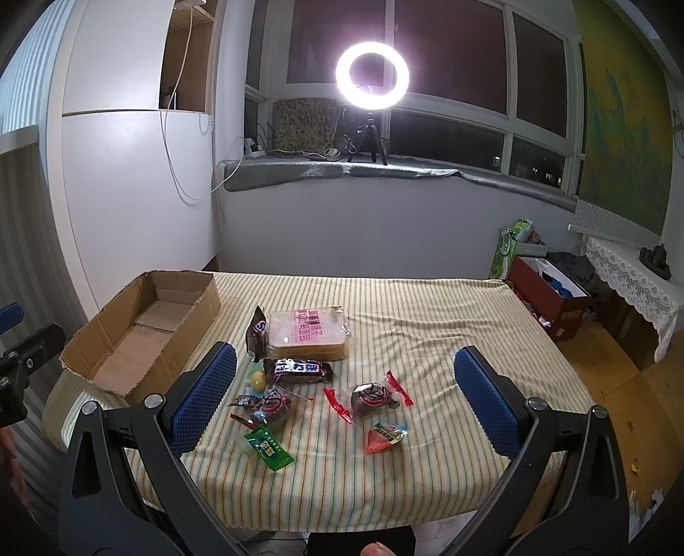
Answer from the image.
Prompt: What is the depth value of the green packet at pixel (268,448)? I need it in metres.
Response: approximately 0.19 metres

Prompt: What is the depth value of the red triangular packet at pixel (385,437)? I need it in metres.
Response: approximately 0.21 metres

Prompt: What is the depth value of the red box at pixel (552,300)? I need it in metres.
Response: approximately 0.61 metres

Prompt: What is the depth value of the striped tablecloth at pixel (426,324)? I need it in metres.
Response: approximately 0.40 metres

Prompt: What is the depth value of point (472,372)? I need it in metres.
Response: approximately 0.09 metres

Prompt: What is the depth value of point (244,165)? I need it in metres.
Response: approximately 0.80 metres

